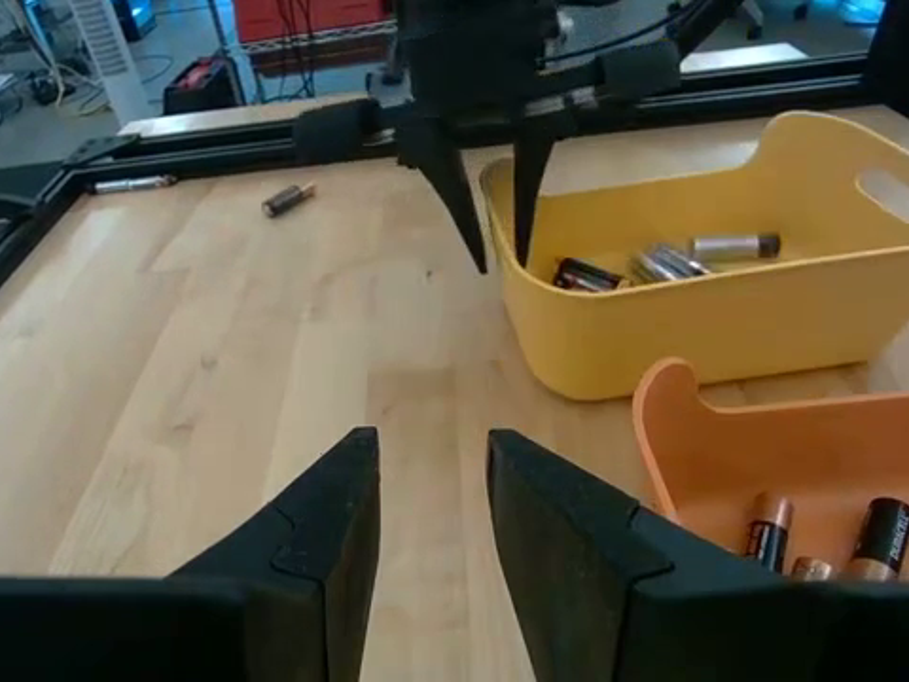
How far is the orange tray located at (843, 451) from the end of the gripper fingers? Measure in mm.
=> 210 mm
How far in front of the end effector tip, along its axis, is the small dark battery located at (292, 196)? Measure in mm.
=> 424 mm
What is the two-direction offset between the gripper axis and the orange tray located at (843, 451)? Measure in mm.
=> 167 mm to the right, 63 mm down
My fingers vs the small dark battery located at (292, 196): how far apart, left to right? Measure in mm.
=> 90 mm to the left
